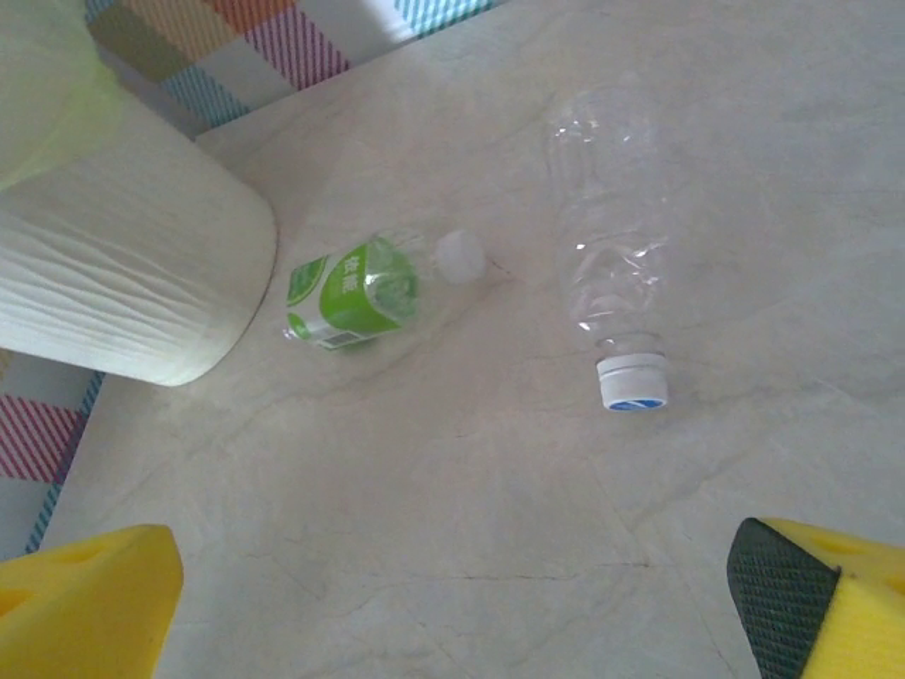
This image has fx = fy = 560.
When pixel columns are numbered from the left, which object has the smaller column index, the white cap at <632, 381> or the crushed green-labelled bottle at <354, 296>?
the crushed green-labelled bottle

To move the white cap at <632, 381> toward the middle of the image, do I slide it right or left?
left

